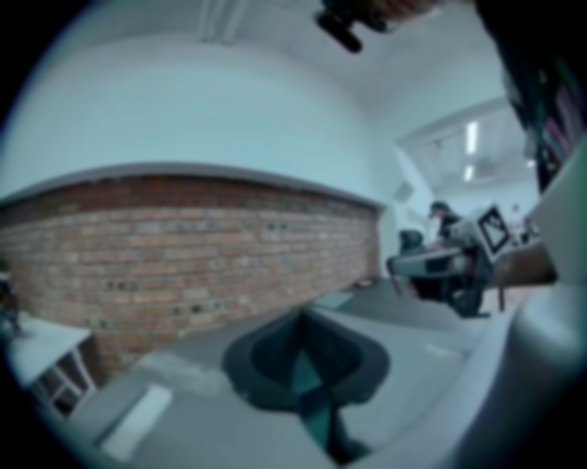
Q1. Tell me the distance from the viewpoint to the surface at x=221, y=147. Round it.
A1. 47 centimeters

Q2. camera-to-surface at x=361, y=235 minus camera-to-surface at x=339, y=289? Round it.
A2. 20 centimeters

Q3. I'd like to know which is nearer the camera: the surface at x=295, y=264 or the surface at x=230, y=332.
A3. the surface at x=230, y=332

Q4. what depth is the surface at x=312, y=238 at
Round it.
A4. 83 centimeters

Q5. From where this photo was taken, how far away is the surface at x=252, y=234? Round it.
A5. 65 centimeters

